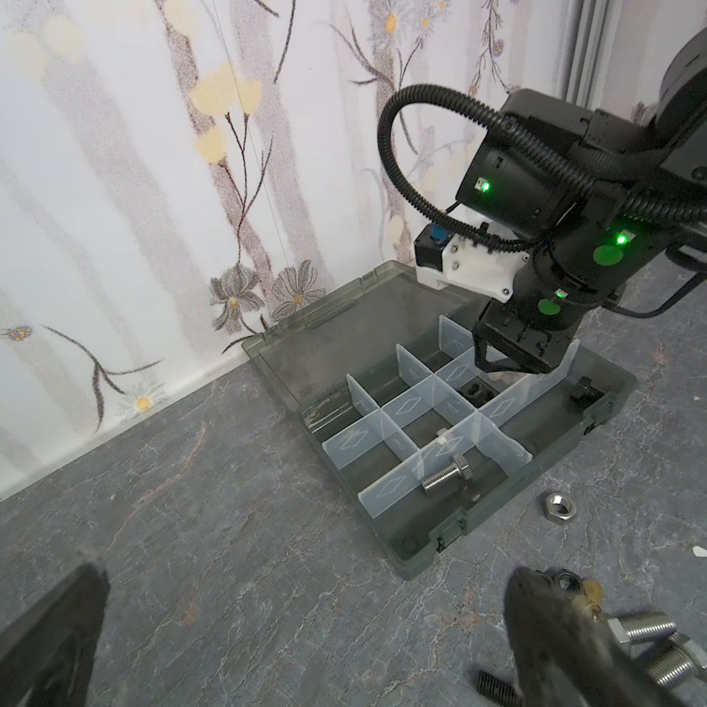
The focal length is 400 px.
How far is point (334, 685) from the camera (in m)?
0.32
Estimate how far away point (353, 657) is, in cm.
32.7
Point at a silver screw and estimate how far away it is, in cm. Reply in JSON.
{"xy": [459, 468], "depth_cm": 40.0}
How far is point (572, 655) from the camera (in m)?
0.07
